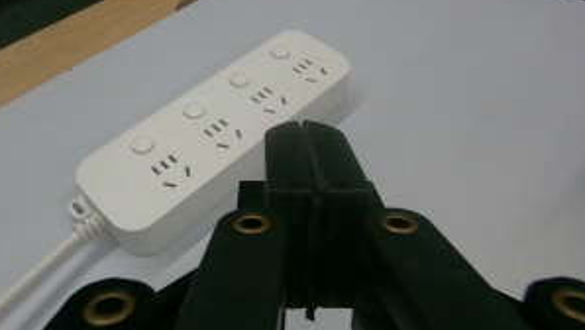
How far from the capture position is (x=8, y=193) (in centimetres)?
27.5

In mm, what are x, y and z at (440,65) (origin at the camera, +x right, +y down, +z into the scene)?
(124, -83, 367)

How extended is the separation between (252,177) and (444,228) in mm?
128

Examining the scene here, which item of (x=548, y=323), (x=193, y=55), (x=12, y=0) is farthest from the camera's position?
(x=12, y=0)

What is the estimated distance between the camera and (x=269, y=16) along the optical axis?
0.404 metres

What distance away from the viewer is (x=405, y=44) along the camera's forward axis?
385 millimetres

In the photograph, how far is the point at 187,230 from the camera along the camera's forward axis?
0.866 feet

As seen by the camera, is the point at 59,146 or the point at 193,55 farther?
the point at 193,55

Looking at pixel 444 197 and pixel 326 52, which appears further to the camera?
pixel 326 52

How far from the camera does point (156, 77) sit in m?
0.347

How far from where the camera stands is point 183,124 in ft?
0.906

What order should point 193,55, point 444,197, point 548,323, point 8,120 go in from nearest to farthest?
point 548,323
point 444,197
point 8,120
point 193,55

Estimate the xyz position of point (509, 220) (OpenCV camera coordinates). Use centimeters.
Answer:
(13.8, 3.6, 27.8)

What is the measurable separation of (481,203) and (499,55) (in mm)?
160

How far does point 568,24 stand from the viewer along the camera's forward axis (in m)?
0.406

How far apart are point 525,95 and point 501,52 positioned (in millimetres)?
53

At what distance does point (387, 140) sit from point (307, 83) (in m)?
0.072

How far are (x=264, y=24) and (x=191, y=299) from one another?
1.213 ft

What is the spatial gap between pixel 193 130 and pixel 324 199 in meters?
0.204

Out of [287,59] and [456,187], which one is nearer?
[456,187]

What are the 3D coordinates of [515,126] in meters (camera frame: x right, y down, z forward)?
(0.166, -0.029, 0.328)

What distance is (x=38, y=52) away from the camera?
394 millimetres

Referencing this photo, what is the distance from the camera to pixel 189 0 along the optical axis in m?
0.450
